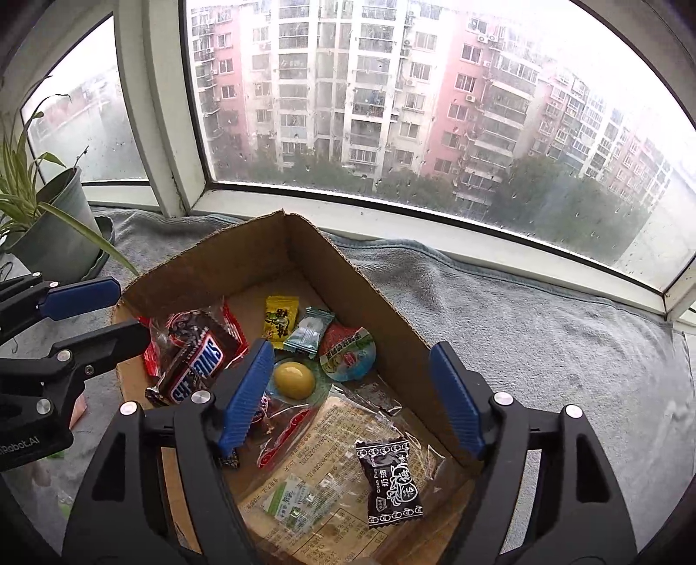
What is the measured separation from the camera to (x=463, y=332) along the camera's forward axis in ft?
0.728

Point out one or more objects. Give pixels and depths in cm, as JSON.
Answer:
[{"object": "green mint candy", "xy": [309, 330], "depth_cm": 20.0}, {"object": "towel", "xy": [544, 326], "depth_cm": 22.7}, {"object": "round jelly cup", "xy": [348, 354], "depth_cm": 17.9}, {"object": "cardboard box", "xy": [270, 257], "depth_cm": 22.8}, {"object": "yellow candy", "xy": [281, 322], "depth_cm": 19.9}]

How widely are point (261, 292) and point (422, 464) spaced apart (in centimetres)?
18.4

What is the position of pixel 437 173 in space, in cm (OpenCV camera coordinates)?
(8.8, -10.1, 24.5)

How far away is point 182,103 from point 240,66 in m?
0.076

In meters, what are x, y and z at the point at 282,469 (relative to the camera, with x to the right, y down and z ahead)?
(-0.036, 0.106, 0.114)

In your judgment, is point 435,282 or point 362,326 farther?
point 435,282

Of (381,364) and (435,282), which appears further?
(435,282)

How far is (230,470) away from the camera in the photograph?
0.133 metres

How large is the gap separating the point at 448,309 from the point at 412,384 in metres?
0.096

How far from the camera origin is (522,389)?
0.610 feet

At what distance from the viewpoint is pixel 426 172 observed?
24.6cm

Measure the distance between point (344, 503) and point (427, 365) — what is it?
92mm

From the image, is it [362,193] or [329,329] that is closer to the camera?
[329,329]

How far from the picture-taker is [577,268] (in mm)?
262

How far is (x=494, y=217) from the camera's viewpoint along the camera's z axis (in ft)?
0.868

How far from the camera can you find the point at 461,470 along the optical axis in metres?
0.140

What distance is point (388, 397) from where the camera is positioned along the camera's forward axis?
179mm
